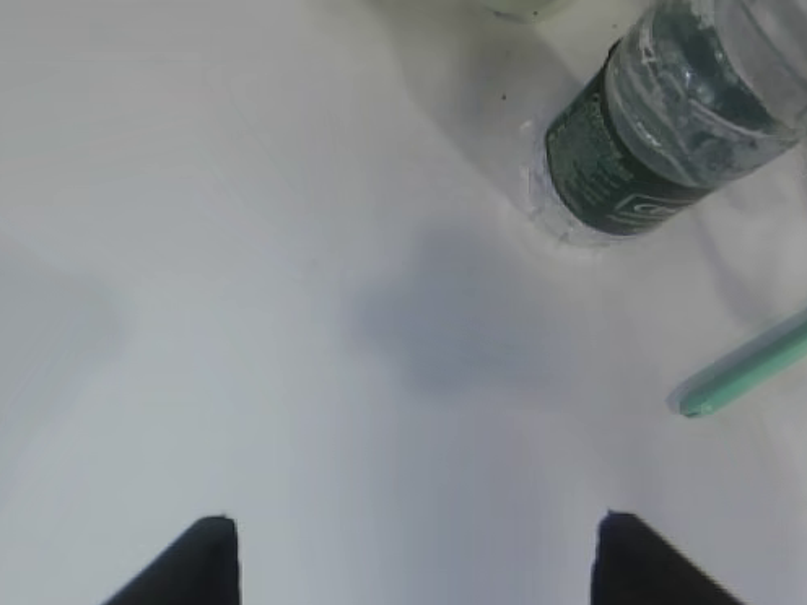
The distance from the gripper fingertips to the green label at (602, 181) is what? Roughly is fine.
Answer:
approximately 19 cm
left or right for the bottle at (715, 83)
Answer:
right
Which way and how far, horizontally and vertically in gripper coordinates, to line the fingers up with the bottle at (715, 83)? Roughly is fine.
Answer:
8 cm right, 6 cm up
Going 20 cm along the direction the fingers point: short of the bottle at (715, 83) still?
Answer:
no
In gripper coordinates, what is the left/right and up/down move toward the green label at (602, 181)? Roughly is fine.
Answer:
7 cm right, 3 cm up
